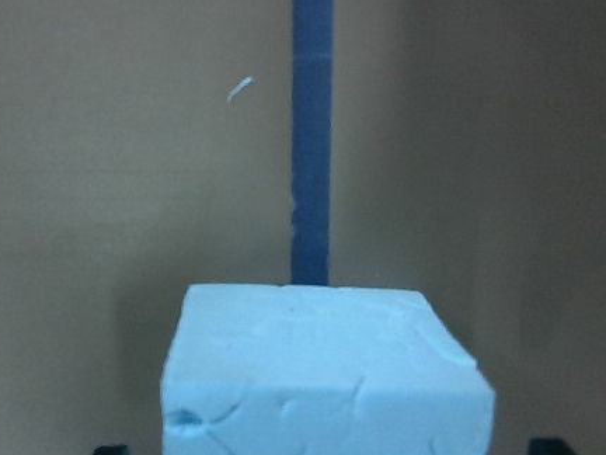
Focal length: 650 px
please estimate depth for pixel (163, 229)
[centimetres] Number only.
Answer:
16.7
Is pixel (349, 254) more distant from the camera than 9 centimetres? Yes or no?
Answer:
yes
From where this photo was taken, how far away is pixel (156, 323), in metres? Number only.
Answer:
0.172
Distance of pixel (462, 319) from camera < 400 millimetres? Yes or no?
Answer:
yes
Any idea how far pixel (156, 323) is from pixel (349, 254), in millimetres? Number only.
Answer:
55
